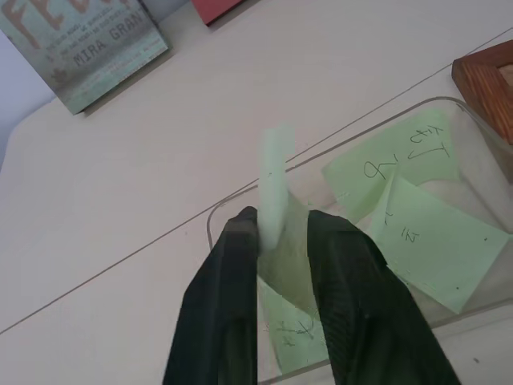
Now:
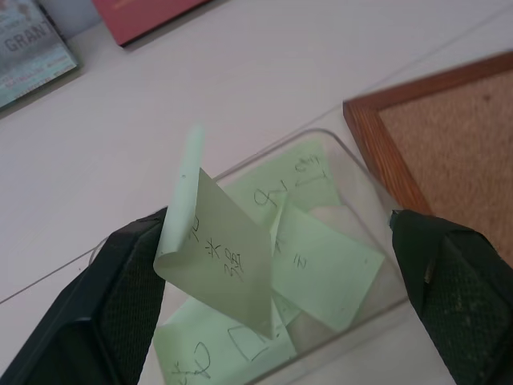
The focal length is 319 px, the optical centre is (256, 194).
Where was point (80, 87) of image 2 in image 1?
[172, 68]
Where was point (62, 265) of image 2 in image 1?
[167, 233]
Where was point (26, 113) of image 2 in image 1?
[127, 96]
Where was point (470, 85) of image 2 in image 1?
out of view
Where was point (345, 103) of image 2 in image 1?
[456, 62]
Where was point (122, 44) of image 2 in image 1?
[208, 23]
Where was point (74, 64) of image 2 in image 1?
[166, 46]
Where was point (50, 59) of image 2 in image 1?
[145, 44]
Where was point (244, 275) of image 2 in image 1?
hidden
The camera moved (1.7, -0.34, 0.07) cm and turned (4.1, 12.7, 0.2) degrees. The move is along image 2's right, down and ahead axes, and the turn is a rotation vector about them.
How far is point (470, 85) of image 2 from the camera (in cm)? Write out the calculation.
Match in image 1: out of view, so can't triangulate
Estimated depth ≈ 22.7 cm
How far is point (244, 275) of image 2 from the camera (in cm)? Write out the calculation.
Match in image 1: hidden, so can't triangulate
Estimated depth ≈ 12.1 cm
